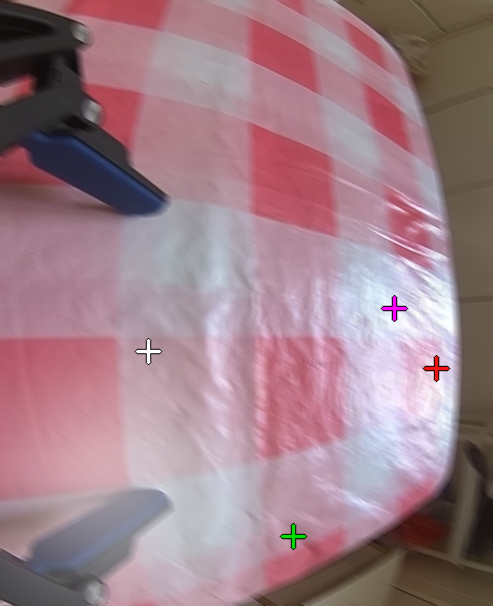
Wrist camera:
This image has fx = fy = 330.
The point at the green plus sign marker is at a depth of 5.3 inches.
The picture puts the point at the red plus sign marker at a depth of 8.8 inches.
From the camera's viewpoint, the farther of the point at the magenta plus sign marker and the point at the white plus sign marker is the point at the magenta plus sign marker.
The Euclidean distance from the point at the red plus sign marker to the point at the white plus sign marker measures 8.4 inches.
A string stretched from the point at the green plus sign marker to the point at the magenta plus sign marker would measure 5.9 inches.
